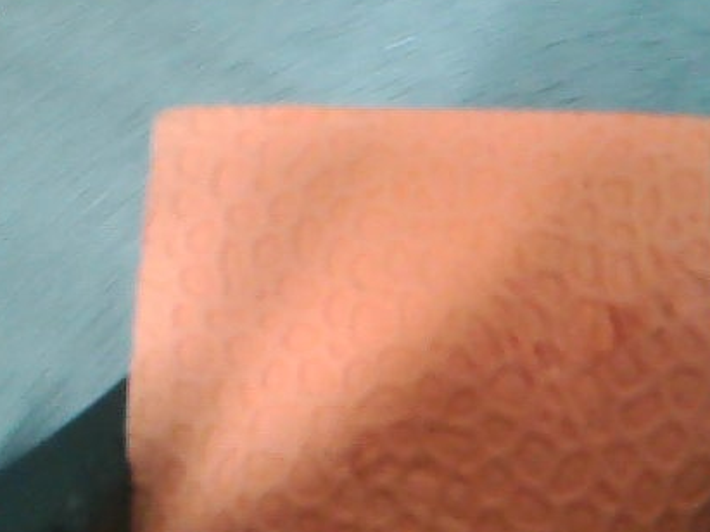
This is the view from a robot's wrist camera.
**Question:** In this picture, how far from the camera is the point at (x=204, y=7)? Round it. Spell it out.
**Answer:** Forty-two centimetres.

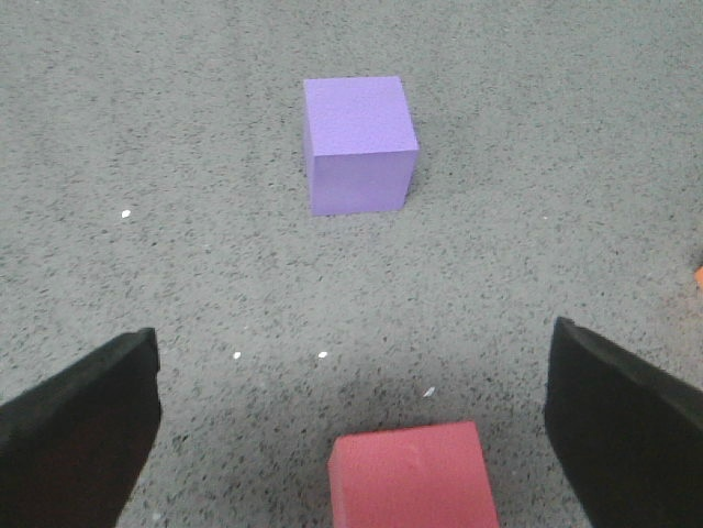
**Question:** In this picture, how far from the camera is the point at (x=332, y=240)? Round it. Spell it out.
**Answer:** Thirty-four centimetres.

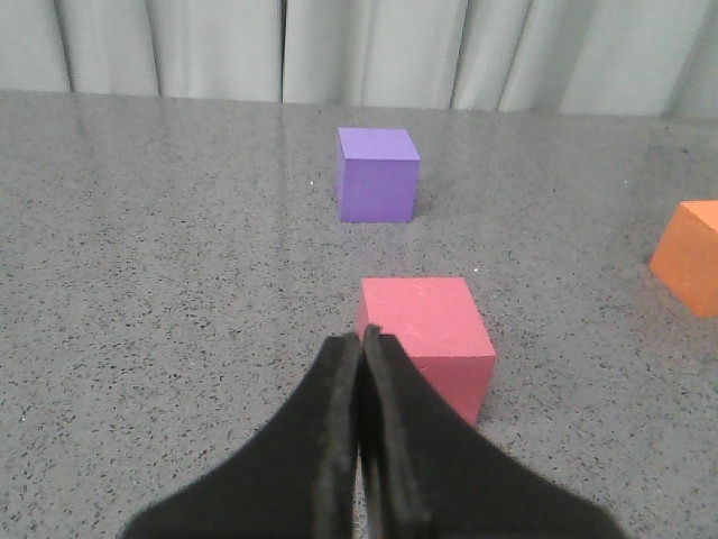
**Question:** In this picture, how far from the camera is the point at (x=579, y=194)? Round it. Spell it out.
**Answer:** Fifty-three centimetres.

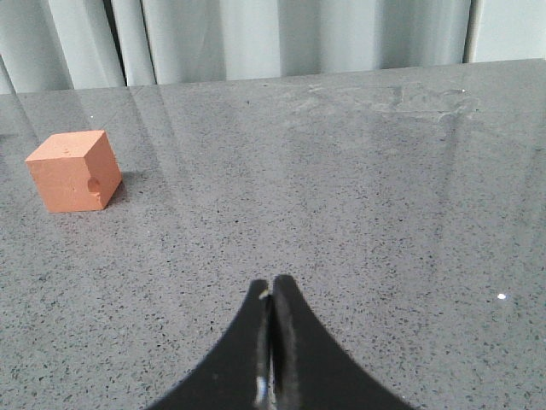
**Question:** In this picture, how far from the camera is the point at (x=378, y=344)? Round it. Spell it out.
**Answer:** Twenty-seven centimetres.

